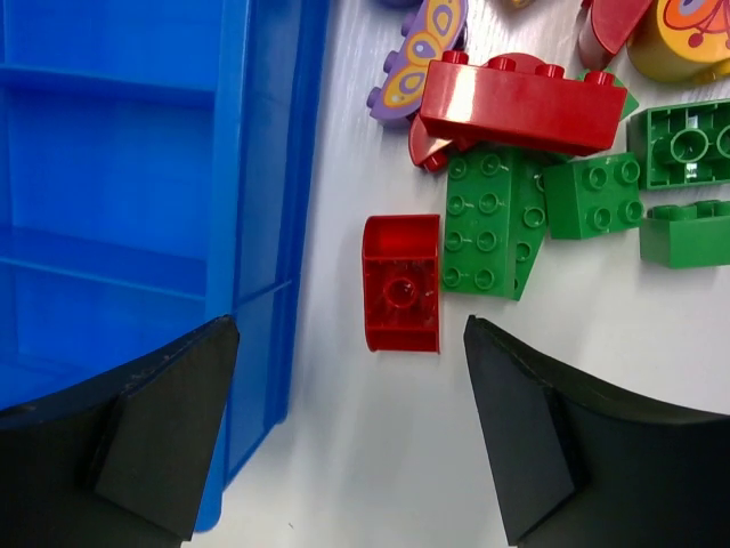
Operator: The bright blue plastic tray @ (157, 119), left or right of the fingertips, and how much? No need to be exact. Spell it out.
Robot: eleven centimetres left
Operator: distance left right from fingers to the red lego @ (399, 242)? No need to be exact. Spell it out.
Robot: two centimetres right
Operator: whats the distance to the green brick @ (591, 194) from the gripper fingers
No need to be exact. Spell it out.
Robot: eleven centimetres
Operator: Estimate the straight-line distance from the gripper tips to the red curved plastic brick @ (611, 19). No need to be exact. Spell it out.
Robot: fifteen centimetres
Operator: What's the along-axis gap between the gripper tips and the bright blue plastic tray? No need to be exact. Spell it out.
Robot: fourteen centimetres
